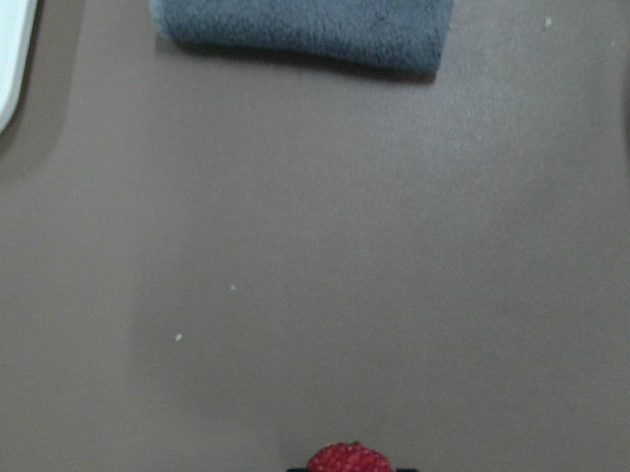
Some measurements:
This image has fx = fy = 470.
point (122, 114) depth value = 8.1 inches
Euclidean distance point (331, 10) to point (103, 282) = 5.7 inches
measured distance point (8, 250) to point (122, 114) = 3.0 inches
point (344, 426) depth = 6.9 inches
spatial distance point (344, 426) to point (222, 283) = 2.8 inches
